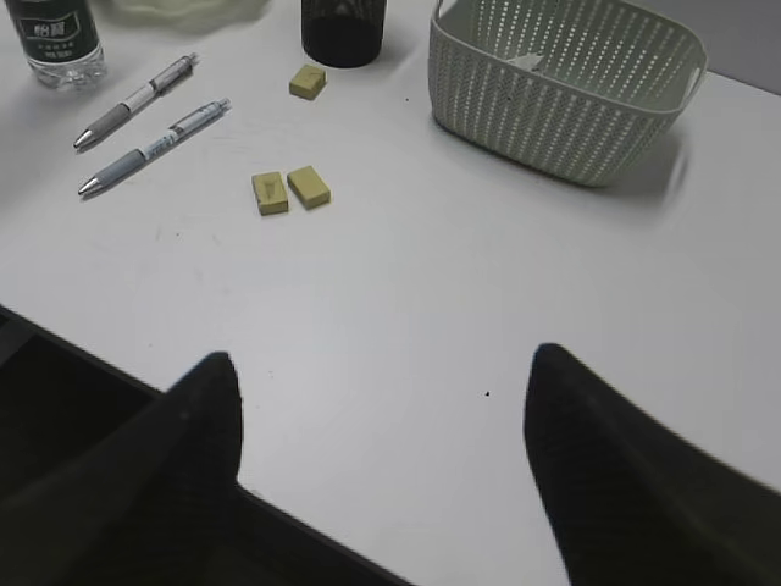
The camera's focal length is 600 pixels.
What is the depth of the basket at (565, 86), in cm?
45.9
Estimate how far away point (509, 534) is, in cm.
32.6
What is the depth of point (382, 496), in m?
0.33
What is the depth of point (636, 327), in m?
0.42
